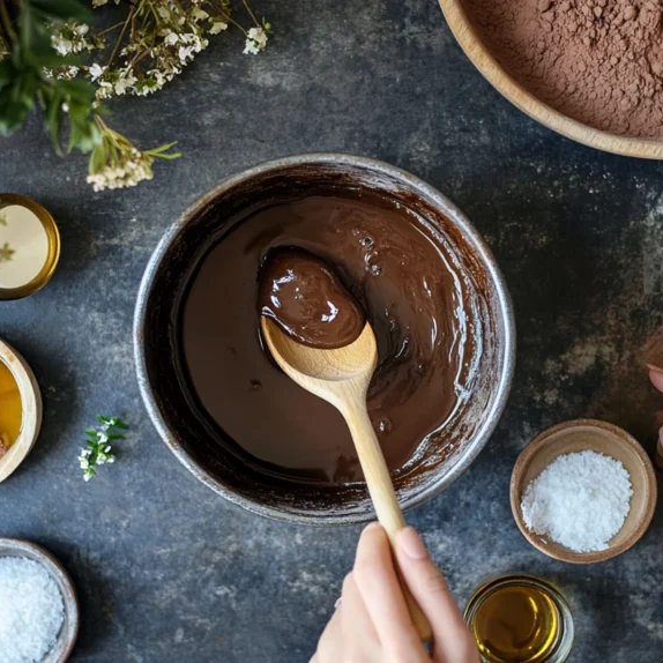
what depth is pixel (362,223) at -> Approximately 25.0 inches
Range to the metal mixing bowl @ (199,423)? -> Approximately 25.1 inches
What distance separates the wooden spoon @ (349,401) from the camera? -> Approximately 23.3 inches
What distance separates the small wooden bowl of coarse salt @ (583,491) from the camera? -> Approximately 25.5 inches
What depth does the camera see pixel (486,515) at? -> Approximately 26.3 inches
